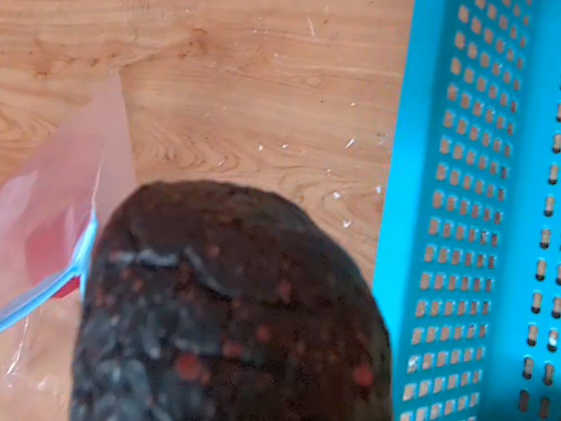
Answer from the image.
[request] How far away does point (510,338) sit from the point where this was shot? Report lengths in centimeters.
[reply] 30.1
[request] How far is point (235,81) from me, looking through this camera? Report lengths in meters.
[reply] 0.397
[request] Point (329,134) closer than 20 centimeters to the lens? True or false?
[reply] False
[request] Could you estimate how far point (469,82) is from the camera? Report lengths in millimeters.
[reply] 248
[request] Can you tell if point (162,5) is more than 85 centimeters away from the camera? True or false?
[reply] False
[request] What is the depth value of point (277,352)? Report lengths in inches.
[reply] 2.7
